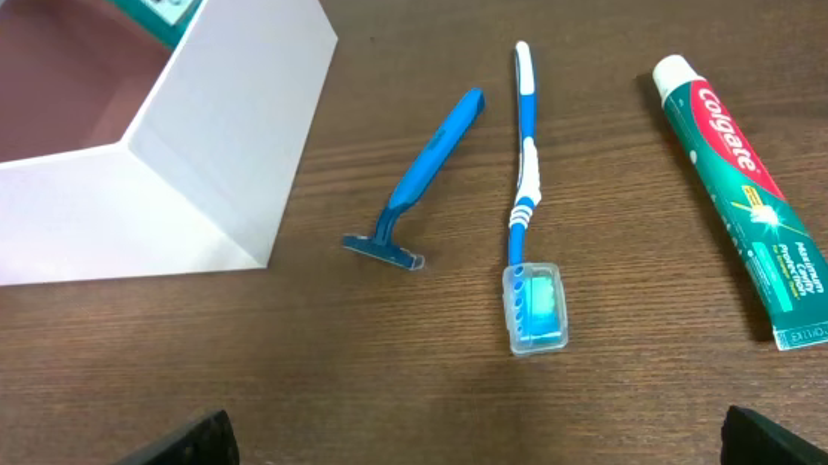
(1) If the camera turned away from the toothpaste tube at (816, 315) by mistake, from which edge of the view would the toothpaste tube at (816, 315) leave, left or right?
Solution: right
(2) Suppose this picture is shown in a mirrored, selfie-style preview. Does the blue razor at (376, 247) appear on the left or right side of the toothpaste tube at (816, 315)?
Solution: right
